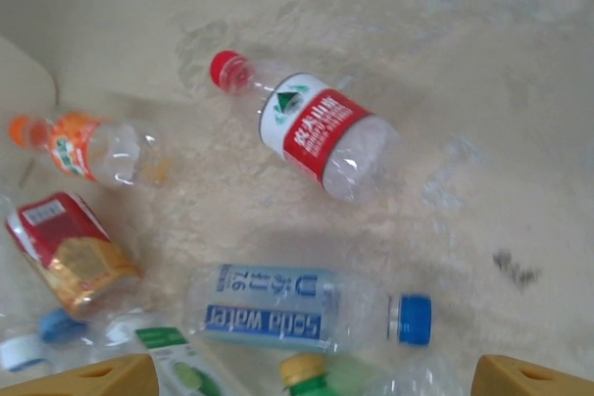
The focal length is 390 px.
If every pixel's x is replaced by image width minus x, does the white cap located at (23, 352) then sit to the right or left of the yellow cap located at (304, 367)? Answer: right
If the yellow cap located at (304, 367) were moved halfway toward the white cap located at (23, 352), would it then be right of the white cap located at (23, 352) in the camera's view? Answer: yes
